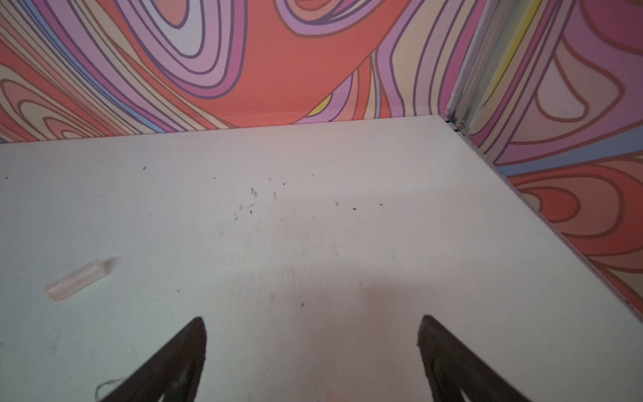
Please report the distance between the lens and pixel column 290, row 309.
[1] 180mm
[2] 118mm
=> 1
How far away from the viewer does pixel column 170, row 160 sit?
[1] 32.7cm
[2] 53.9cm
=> 1
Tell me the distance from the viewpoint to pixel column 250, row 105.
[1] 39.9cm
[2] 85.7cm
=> 1
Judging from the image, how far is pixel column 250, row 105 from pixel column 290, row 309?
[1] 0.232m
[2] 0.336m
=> 2
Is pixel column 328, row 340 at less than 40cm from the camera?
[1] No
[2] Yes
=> 2
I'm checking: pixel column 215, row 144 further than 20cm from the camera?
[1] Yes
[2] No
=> 1
